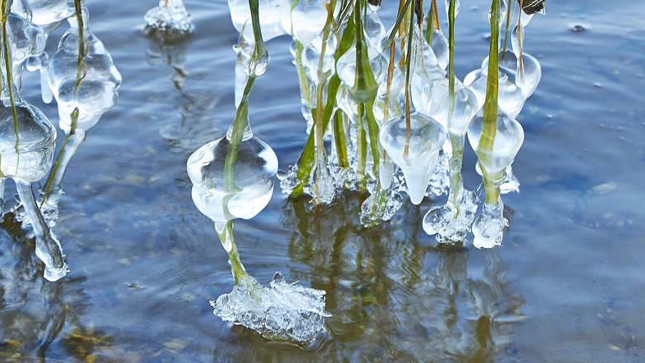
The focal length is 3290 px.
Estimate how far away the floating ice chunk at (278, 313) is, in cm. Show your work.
Edge pixels: (225, 293), (323, 332)
Actual size: about 6.0 cm
Apparent size = sqrt((323 - 225)^2 + (332 - 293)^2) = 105 px
Depth = focal length * actual size / apparent size = 3290 * 6.0 / 105 = 188.0 cm
